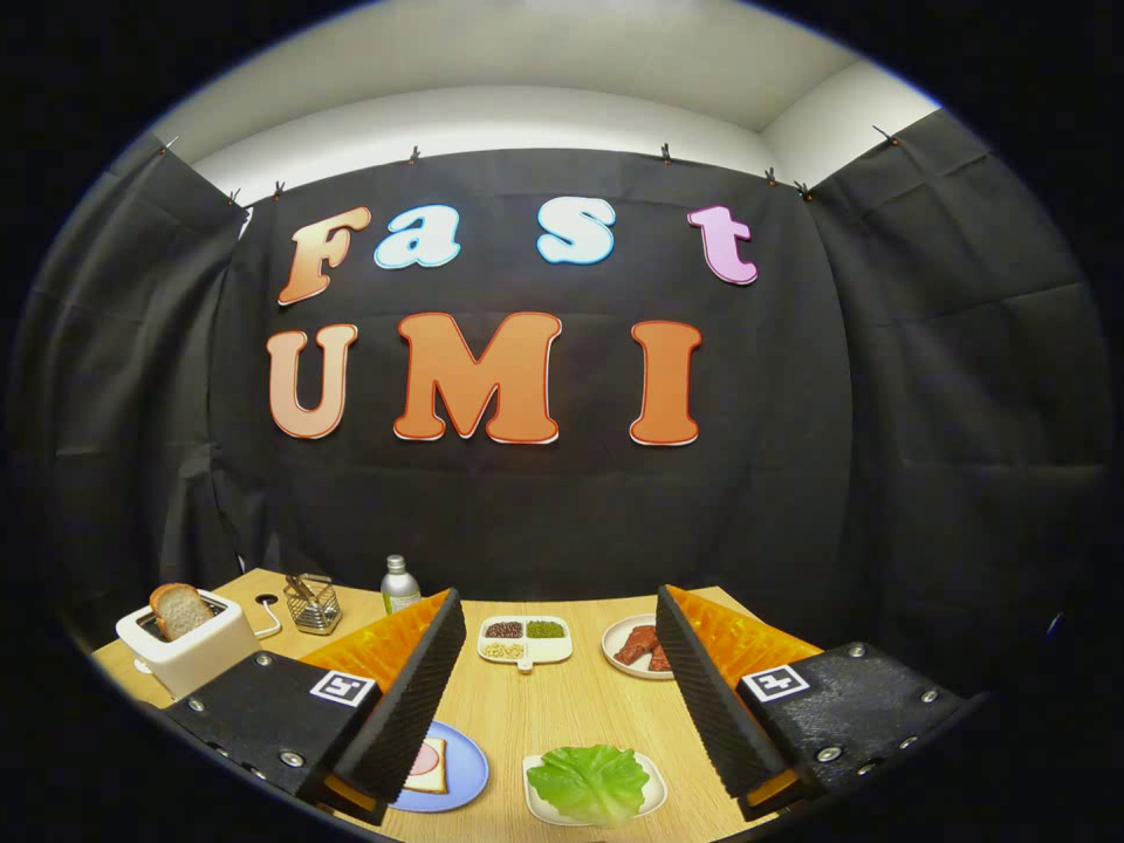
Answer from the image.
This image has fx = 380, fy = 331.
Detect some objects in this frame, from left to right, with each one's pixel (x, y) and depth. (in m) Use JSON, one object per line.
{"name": "orange letter sign", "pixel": [285, 349], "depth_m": 0.818}
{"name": "metal wire basket", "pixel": [314, 607], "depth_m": 0.495}
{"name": "orange letter sign", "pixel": [328, 240], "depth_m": 0.806}
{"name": "silver bottle", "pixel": [399, 589], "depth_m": 0.507}
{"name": "orange letter sign", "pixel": [514, 363], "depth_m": 0.796}
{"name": "white divided tray", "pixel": [535, 650], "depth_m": 0.535}
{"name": "cooked meat piece", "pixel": [642, 639], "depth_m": 0.552}
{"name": "orange letter sign", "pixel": [664, 419], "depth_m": 0.816}

